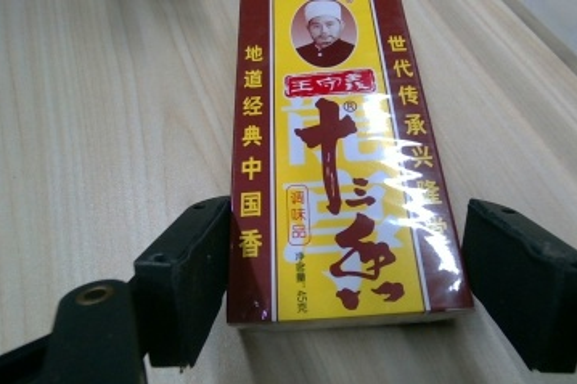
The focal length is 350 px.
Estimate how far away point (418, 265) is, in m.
0.087
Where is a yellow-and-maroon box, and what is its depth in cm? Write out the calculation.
Pixel: (338, 161)
Edge pixels: (232, 164), (439, 164)
Span in pixels = 439 - 232 = 207 px
True span ≈ 5.5 cm
Distance = focal length × true span / span in pixels = 350 × 5.5 / 207 = 9.3 cm
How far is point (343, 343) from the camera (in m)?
0.101
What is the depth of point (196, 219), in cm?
7.5
